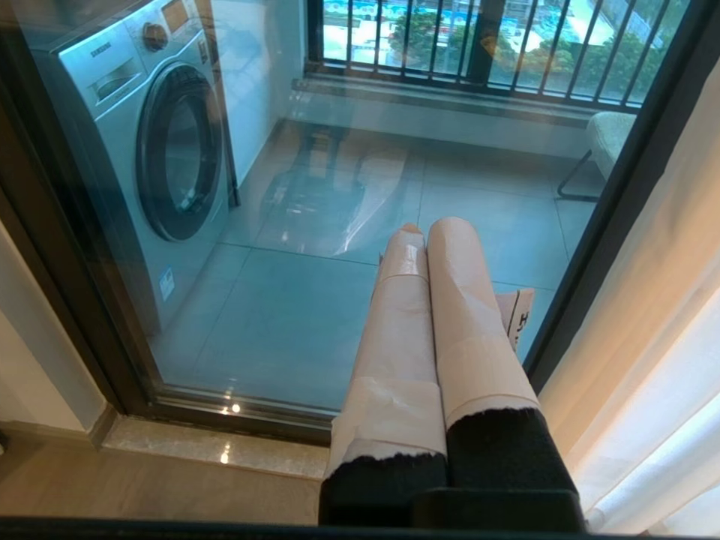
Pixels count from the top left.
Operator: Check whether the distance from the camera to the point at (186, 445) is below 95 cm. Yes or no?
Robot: no
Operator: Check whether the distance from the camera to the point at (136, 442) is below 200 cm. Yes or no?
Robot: yes
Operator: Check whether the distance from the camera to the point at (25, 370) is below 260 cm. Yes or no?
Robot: yes
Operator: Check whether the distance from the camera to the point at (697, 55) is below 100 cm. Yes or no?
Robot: yes
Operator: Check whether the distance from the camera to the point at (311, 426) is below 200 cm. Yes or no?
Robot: yes
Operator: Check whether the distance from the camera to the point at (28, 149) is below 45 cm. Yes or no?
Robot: no
